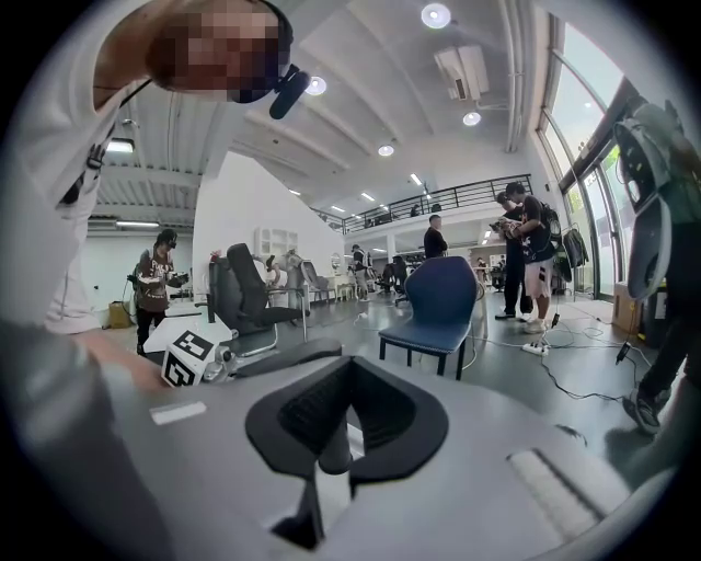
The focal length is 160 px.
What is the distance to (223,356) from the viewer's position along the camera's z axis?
0.202 m

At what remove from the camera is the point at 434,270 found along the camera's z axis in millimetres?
1001

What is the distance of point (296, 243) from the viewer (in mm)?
3958

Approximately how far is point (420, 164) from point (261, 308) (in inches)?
301.04

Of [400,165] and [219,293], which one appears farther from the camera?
[400,165]

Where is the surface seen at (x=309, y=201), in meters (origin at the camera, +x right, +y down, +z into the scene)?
(-2.384, -4.186, 8.417)

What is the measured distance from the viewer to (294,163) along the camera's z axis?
5.938 m

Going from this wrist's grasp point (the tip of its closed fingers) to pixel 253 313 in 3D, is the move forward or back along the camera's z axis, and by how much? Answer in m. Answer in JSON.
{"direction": "forward", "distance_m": 0.979}

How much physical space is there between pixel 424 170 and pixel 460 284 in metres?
7.332

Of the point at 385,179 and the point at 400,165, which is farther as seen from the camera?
the point at 385,179

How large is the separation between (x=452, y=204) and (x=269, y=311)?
6.090 meters

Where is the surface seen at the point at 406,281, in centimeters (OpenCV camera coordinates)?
(35.6, 2.4, 106.1)

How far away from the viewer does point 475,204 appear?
13.677 ft

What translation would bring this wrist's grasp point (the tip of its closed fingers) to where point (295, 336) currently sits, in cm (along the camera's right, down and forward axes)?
(-76.6, 74.2, 196.5)

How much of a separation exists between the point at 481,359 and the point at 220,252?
304.2 centimetres

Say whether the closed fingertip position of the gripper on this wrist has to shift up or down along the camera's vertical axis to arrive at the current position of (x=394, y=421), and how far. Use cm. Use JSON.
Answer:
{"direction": "down", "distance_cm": 1.9}

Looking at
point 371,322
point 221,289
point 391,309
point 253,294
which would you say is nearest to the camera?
point 253,294

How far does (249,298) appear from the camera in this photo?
122.0cm

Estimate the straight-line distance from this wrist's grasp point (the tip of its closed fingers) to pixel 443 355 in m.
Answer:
0.660

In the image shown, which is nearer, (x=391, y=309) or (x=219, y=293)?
(x=219, y=293)

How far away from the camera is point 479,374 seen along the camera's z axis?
0.881 m

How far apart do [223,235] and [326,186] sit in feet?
21.218

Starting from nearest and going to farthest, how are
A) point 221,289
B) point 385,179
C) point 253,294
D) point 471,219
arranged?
point 253,294 < point 221,289 < point 471,219 < point 385,179

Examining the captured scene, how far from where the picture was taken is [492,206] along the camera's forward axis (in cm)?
385.7

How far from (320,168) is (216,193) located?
18.190ft

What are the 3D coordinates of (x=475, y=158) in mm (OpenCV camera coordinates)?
(4085, -3966, 4019)

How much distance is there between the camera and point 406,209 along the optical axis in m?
6.309
